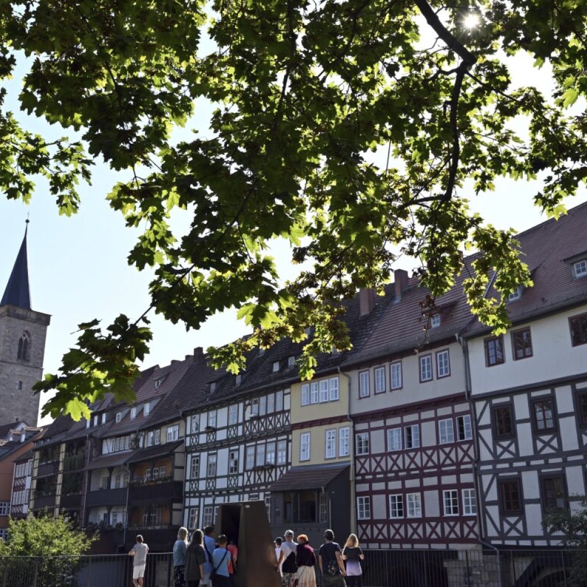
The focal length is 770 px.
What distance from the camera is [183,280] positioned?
706 cm

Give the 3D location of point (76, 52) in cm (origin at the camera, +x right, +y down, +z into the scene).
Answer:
(-240, -267, 853)

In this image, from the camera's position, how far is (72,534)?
2591 cm

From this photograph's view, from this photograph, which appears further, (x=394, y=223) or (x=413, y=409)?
(x=413, y=409)

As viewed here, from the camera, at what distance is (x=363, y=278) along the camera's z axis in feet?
36.3

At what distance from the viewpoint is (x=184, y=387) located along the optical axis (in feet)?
161

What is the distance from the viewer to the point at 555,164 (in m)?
10.3

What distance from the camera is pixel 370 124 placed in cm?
905

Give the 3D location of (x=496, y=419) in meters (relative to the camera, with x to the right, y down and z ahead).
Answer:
(7.03, 4.37, 26.72)

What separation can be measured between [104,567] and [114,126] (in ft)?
50.1

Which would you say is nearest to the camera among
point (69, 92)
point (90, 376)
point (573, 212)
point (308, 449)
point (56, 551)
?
point (90, 376)

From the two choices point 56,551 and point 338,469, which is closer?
point 56,551

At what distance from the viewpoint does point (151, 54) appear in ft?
29.6

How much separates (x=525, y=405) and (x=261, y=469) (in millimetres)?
15804

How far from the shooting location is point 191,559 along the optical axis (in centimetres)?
1509

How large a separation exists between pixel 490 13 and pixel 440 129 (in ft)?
4.93

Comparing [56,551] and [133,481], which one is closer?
[56,551]

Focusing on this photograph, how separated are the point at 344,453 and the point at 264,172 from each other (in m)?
26.7

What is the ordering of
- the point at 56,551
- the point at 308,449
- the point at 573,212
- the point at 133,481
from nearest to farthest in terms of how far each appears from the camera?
the point at 56,551, the point at 573,212, the point at 308,449, the point at 133,481

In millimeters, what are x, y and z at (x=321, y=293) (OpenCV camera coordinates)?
(388, 4, 10829)

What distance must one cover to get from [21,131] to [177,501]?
3519 cm

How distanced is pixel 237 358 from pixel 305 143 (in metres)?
3.48

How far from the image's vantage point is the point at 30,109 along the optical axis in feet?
27.3
